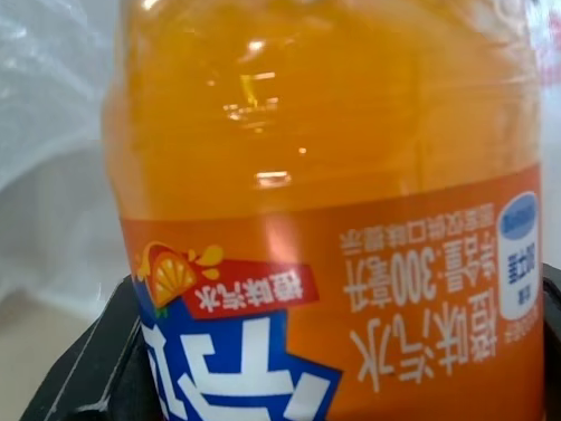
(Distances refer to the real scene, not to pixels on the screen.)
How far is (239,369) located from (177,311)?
0.037 ft

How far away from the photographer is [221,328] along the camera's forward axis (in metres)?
0.057

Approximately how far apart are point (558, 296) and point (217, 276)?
55mm

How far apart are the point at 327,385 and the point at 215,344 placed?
0.61 inches

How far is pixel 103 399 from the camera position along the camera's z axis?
6.0cm

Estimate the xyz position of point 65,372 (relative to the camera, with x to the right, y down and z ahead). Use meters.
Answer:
(-0.031, 0.024, 0.064)

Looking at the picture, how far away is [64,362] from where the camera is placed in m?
0.066

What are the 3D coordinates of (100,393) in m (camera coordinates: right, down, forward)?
(-0.025, 0.026, 0.061)

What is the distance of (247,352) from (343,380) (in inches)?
0.51

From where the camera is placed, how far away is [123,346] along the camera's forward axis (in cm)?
6.7

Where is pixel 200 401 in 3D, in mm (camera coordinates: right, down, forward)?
(-11, 26, 59)

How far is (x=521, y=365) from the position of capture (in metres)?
0.060

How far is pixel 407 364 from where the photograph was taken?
55 mm

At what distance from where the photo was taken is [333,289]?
55mm

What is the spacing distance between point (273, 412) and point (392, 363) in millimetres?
17

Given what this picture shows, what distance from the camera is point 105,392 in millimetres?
61

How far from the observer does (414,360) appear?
55 millimetres
